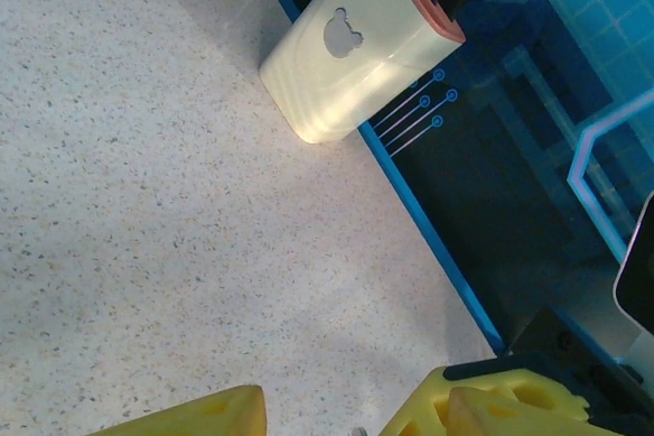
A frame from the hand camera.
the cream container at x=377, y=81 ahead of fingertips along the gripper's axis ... 17.5 inches
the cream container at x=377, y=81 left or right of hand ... right
